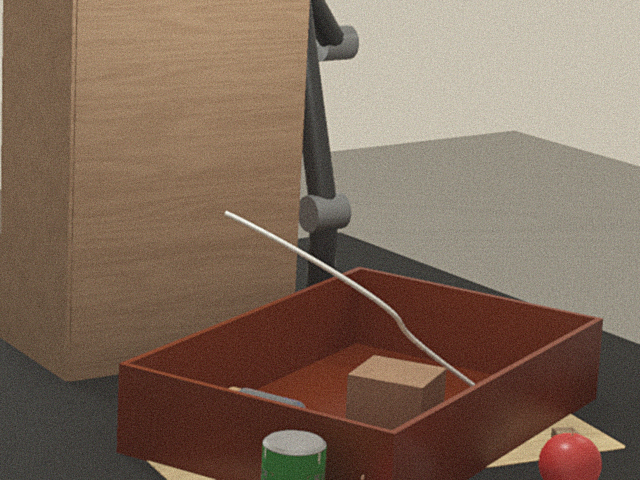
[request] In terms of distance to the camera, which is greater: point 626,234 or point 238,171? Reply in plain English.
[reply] That would be point 626,234.
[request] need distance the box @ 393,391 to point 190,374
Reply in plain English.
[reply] Estimated: 0.27 m.
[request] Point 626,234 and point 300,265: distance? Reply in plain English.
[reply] Approximately 3.93 m.
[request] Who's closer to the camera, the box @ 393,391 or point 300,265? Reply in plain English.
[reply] The box @ 393,391 is closer to the camera.
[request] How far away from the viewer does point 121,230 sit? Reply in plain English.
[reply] The depth is 2.86 m.
